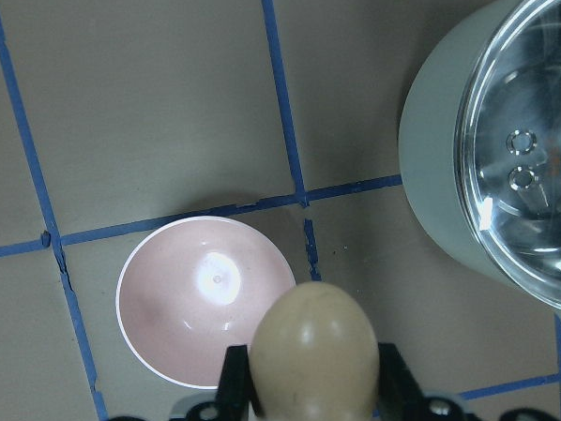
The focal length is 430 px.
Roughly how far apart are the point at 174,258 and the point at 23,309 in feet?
0.53

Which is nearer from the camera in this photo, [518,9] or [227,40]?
[518,9]

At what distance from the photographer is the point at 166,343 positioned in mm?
386

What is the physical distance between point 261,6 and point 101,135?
18.4 cm

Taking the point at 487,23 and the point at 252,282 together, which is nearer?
the point at 487,23

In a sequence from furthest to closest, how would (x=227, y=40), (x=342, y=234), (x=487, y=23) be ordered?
1. (x=342, y=234)
2. (x=227, y=40)
3. (x=487, y=23)

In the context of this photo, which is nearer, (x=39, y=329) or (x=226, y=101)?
(x=226, y=101)

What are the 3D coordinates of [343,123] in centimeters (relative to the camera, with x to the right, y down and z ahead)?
(5.8, -8.0, 40.1)

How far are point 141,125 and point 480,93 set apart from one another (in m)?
0.28

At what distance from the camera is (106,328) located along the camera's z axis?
1.392 feet

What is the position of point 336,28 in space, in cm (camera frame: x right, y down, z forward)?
(5.0, -16.2, 38.8)

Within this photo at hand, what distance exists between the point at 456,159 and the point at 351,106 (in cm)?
14.2

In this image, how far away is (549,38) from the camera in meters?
0.33

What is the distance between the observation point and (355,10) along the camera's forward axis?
38.6cm

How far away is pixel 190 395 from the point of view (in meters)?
0.44

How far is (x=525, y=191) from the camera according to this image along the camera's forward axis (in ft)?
1.21

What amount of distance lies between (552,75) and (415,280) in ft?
0.70

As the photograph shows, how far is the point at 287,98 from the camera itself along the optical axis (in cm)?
39.6

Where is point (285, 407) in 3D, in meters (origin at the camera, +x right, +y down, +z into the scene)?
(0.002, 0.063, 0.138)

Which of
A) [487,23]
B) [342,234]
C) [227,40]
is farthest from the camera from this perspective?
[342,234]

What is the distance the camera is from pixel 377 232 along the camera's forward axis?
1.374 ft

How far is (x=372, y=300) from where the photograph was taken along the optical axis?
1.410ft

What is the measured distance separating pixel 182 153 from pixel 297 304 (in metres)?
0.28
